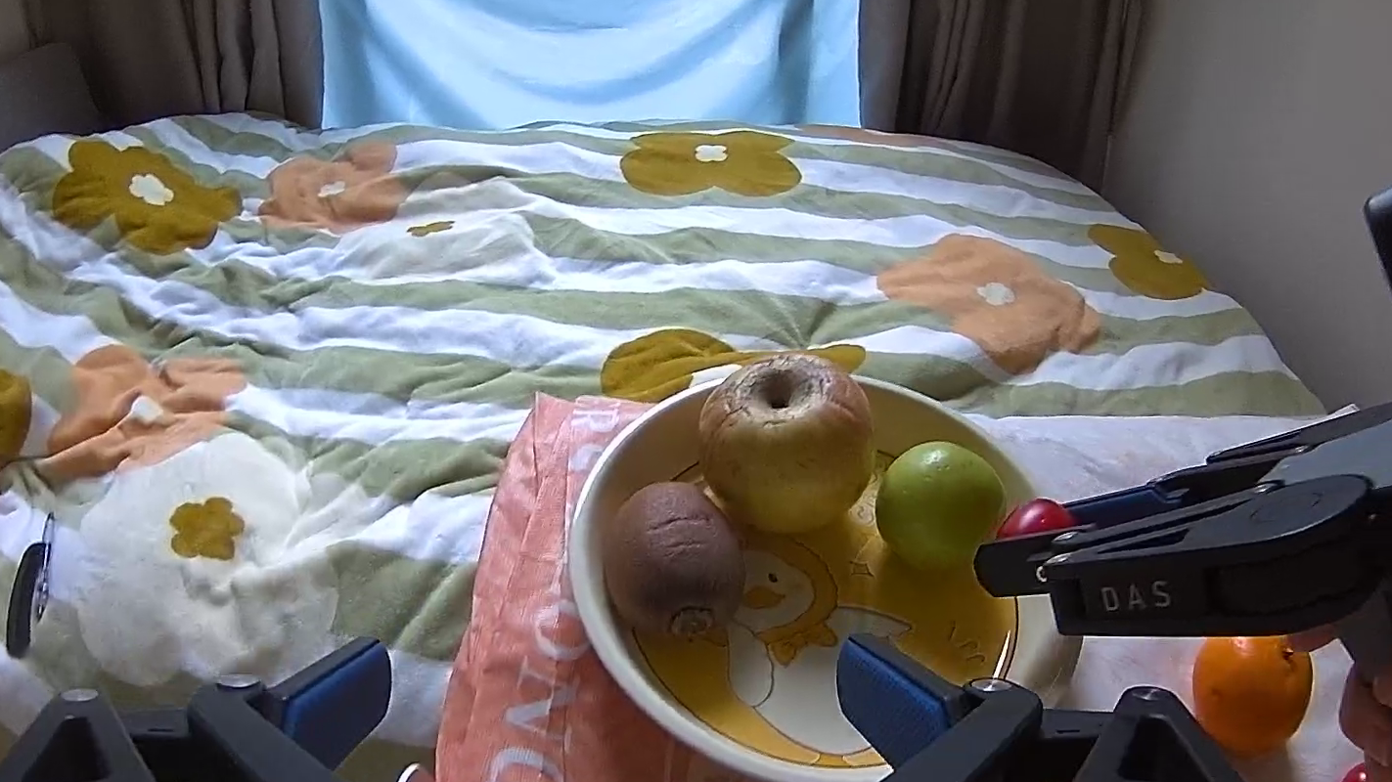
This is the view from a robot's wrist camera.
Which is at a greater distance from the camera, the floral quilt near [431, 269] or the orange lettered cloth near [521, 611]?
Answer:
the floral quilt
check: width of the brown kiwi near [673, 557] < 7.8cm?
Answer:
yes
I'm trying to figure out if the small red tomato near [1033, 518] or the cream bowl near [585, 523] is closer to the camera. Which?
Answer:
the small red tomato
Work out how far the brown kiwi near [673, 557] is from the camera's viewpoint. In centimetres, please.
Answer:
24.7cm
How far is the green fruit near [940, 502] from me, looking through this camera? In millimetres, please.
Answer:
251mm
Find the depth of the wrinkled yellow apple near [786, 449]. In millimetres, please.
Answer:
257mm
